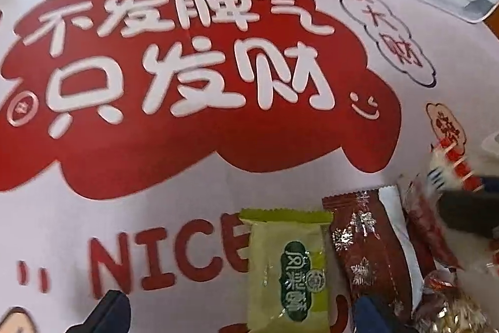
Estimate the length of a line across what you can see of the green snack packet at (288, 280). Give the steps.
Actual size ≈ 3.8 cm
Endpoints: (248, 280), (326, 280)
Size in pixels = 326 − 248 = 78 px
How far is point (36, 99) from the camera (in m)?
0.172
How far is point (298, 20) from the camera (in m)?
0.242
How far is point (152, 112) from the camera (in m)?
0.179
